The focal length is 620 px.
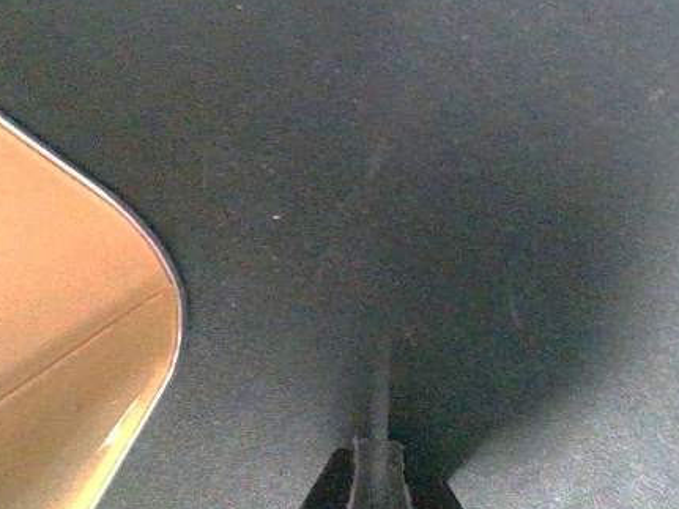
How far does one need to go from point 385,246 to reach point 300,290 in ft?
0.048

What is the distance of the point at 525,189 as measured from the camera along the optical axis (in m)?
0.079

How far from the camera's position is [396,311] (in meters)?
0.088

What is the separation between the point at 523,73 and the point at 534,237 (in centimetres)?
2.1

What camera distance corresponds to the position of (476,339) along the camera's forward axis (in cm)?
8.6

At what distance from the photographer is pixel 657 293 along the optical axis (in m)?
0.078

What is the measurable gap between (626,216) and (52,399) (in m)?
0.072

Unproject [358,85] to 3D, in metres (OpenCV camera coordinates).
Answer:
(0.003, -0.022, 0.080)

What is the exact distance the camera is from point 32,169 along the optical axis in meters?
0.090

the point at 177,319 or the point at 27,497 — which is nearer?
the point at 27,497

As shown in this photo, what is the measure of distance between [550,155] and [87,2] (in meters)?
0.066

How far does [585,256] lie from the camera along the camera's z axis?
0.079m

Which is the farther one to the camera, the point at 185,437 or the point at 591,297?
the point at 185,437

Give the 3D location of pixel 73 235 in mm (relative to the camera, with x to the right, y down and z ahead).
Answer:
(-36, -3, 85)

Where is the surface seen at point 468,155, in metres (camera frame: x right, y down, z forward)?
(0.017, -0.013, 0.079)

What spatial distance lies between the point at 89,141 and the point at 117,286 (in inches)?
0.95

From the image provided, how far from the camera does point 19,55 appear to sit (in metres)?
0.092

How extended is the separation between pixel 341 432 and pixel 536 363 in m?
0.032

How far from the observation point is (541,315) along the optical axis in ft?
0.272

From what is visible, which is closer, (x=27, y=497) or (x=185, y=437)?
(x=27, y=497)

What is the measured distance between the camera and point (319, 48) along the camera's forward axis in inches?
3.16
